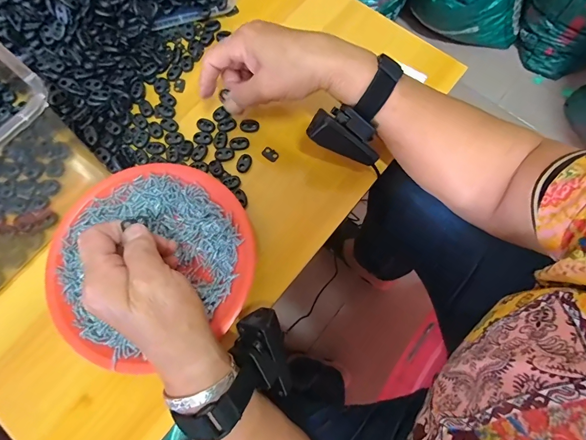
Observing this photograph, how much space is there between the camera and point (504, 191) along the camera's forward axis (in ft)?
1.001

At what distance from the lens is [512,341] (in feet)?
0.761

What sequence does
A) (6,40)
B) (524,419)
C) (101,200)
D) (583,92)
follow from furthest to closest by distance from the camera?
(583,92), (6,40), (101,200), (524,419)

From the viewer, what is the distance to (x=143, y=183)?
350 millimetres

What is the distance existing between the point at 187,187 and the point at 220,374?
18.9 cm

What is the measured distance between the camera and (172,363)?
229 mm

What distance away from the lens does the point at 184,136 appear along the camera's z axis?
38.5 centimetres

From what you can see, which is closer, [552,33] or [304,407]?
[304,407]

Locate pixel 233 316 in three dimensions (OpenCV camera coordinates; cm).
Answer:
(-5.4, 8.7, 31.2)

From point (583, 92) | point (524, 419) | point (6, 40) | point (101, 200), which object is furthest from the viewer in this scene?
point (583, 92)

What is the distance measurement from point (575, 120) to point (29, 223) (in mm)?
1182

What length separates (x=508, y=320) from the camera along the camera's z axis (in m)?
0.250

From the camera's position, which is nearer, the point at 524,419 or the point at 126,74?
the point at 524,419

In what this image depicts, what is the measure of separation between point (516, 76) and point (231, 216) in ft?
3.444

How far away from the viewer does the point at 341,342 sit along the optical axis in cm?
86.8

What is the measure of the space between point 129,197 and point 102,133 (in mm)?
88

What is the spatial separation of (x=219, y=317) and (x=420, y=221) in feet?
0.820

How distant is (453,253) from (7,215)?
49.0cm

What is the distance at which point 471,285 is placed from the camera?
1.284ft

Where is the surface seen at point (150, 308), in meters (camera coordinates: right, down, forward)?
(-0.090, 0.056, 0.215)

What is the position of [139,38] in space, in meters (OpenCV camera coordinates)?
(-0.185, -0.219, 0.409)

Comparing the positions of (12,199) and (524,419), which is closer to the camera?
(524,419)

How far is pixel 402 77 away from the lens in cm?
30.5
